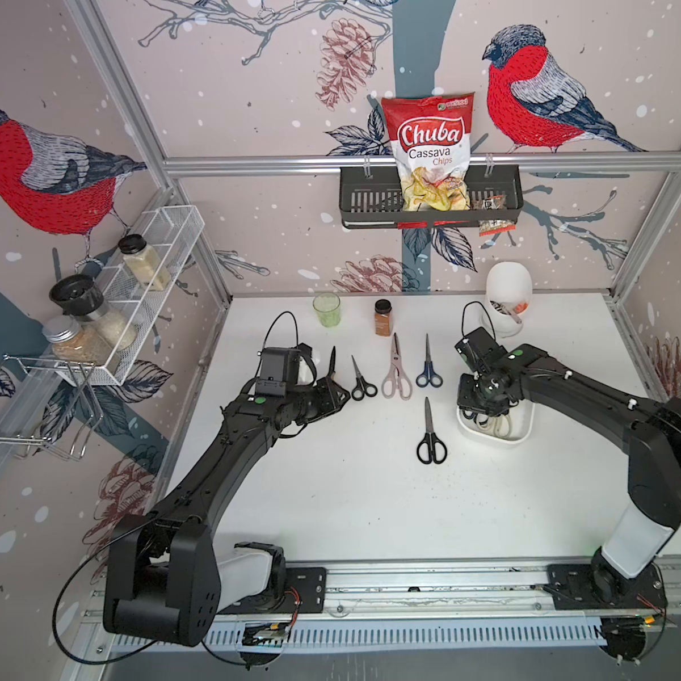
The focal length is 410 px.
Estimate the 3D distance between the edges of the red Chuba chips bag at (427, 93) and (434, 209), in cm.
22.1
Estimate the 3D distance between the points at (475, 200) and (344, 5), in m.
0.448
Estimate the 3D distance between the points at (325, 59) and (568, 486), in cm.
100.3
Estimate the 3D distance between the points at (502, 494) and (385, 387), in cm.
36.2
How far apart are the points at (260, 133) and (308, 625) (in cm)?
98.3
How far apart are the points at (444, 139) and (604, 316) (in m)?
0.710
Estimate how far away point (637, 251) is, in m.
1.154
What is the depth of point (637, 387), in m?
1.028
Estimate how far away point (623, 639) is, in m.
0.717
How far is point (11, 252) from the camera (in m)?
0.619
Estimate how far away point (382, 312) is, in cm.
106.9
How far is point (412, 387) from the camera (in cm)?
102.5
